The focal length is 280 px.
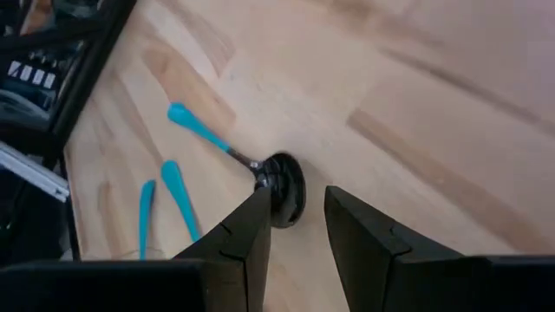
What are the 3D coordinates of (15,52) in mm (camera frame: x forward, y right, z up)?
(390, -361, 145)

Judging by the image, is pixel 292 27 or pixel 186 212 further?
pixel 186 212

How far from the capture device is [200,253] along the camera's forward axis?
2.36 inches

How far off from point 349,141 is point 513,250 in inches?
3.38

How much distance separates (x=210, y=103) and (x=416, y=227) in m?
0.19

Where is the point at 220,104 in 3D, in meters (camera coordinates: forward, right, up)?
(0.239, -0.046, 0.044)

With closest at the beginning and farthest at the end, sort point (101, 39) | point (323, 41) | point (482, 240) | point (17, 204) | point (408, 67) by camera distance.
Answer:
point (482, 240)
point (408, 67)
point (323, 41)
point (101, 39)
point (17, 204)

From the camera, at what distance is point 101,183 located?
356mm

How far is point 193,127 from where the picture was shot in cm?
25.5

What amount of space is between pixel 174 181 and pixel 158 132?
0.07 meters

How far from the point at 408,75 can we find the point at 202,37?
208 millimetres

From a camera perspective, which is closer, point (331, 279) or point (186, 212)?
point (331, 279)

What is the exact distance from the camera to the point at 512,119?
0.12 metres

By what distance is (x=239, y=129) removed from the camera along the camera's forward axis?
21.9 cm

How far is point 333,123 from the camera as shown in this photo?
17.0 cm

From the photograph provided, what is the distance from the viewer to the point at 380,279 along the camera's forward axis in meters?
0.06

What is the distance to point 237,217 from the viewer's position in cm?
7.8

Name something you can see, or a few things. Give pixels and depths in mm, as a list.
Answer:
- spoon bowl (282,187): 158 mm
